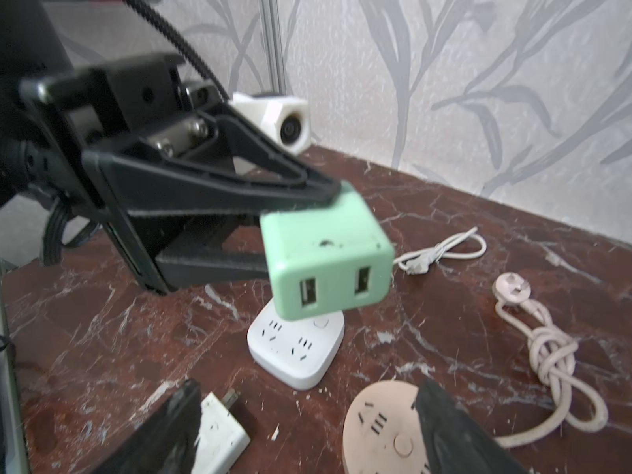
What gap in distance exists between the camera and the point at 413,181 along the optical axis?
592 mm

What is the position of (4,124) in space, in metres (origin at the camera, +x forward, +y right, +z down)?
(0.120, -0.148, -0.050)

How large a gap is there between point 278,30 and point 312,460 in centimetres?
85.9

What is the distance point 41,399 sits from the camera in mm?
290

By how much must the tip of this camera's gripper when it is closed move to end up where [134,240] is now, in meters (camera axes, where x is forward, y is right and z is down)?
(0.015, -0.071, -0.050)

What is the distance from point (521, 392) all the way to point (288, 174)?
0.333 metres

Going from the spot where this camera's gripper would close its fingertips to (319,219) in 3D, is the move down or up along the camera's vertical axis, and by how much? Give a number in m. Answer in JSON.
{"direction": "up", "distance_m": 0.057}

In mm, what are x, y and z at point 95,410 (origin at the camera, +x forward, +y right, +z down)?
(281, -242, 178)

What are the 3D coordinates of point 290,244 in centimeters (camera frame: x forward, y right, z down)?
(8.4, -0.8, 0.2)

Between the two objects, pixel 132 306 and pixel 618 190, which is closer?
pixel 132 306

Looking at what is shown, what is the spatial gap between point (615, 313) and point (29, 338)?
76.5 centimetres

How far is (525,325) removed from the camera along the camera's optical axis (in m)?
0.337

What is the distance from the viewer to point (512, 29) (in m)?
0.433

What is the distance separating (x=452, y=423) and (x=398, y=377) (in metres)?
0.251

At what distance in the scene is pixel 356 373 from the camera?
0.985 feet

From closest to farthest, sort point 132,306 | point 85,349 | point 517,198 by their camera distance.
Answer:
1. point 85,349
2. point 132,306
3. point 517,198

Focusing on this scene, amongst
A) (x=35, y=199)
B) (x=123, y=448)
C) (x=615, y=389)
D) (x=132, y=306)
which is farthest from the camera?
(x=132, y=306)

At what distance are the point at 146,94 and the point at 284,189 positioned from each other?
72 millimetres

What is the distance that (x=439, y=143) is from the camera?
584mm

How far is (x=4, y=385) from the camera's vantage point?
29.9 cm

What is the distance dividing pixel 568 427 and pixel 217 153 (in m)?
0.377

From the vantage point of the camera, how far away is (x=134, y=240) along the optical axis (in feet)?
0.356

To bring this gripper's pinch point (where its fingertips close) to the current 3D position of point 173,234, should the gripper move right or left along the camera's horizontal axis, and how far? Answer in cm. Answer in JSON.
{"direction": "left", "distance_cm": 6.3}

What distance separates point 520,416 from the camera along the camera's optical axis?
0.269 meters

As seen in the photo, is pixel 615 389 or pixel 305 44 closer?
pixel 615 389

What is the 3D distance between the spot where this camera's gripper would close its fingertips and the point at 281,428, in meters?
0.215

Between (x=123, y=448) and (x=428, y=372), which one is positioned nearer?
(x=123, y=448)
